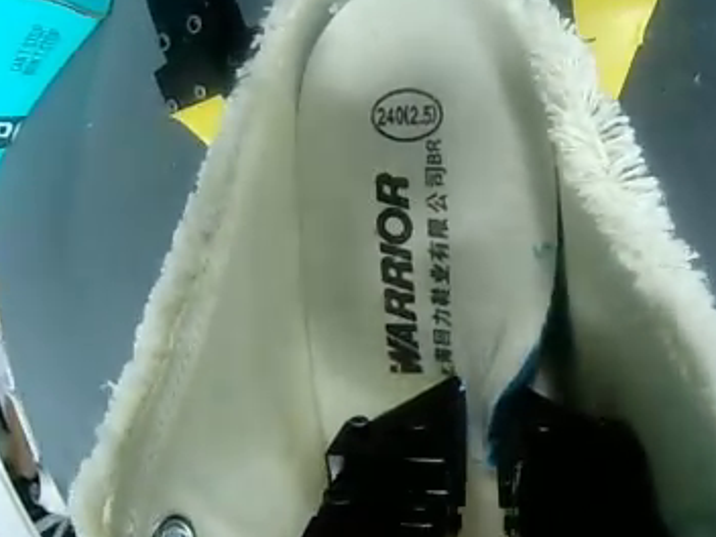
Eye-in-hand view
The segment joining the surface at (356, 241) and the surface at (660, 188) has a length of 0.08 meters.
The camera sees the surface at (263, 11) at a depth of 0.13 meters.
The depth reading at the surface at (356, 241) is 0.10 meters.
